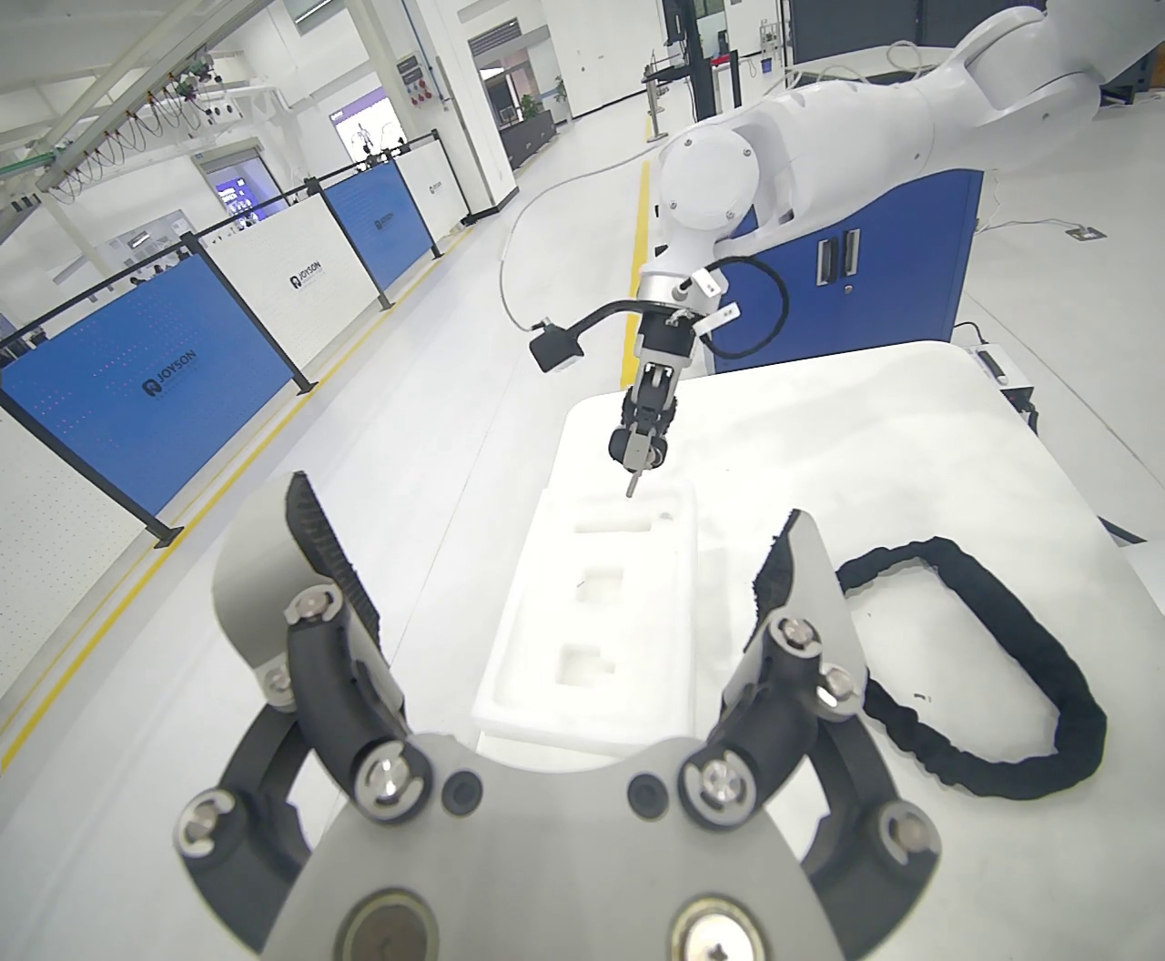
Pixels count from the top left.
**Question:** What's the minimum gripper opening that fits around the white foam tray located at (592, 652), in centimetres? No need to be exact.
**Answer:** It measures about 20 cm.

